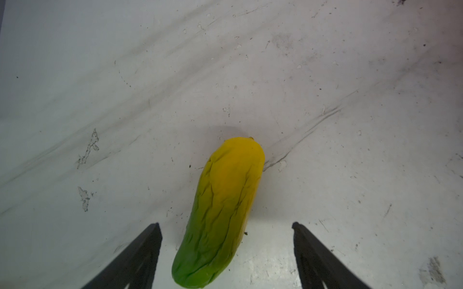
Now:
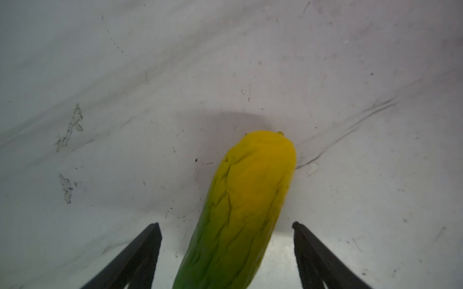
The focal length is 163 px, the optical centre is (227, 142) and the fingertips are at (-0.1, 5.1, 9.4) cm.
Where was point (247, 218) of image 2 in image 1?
[225, 200]
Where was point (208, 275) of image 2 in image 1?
[199, 249]
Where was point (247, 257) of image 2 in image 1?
[227, 231]
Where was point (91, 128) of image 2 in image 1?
[105, 147]
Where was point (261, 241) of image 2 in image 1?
[237, 218]
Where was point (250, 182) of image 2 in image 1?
[226, 173]
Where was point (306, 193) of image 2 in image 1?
[279, 186]
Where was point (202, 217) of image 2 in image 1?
[193, 206]
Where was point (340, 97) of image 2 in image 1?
[298, 108]
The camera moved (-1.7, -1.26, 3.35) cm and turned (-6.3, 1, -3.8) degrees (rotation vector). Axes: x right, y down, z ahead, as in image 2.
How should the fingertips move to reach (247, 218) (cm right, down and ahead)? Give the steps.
Same point in image 1: (225, 200)
Lens distortion: small
With the camera's turn undone = (225, 200) rotated by (6.3, -1, 3.8) degrees = (219, 180)
Disparity in y = 180 − 218 = -38 px
Pixels from centre = 180 − 142 = 38 px
Depth = (focal length × move down − pixels from centre × move ahead) ÷ disparity = (163 × (-1.26) − 38 × 3.35) ÷ (-38) = (-205.38 − 127.3) ÷ (-38) = -332.68 ÷ (-38) = 8.8 cm
Right of the camera ≈ 1.0 cm
Down from the camera ≈ 3.8 cm
From the fingertips = (right, down, depth) − fingertips = (1.0, 3.8, 8.8) − (-0.1, 5.1, 9.4) = (1.1, -1.3, -0.6) cm
Is that point where the fingertips would close? maybe
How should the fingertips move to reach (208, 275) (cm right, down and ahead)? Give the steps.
Same point in image 1: (199, 249)
Lens distortion: small
With the camera's turn undone = (199, 249) rotated by (6.3, -1, 3.8) degrees = (192, 223)
Disparity in y = 223 − 275 = -52 px
Pixels from centre = 223 − 142 = 81 px
Depth = (focal length × move down − pixels from centre × move ahead) ÷ disparity = (163 × (-1.26) − 81 × 3.35) ÷ (-52) = (-205.38 − 271.35) ÷ (-52) = -476.73 ÷ (-52) = 9.2 cm
Right of the camera ≈ -1.1 cm
Down from the camera ≈ 7.0 cm
From the fingertips = (right, down, depth) − fingertips = (-1.1, 7.0, 9.2) − (-0.1, 5.1, 9.4) = (-1.0, 1.9, -0.2) cm
Is that point where the fingertips would close? maybe
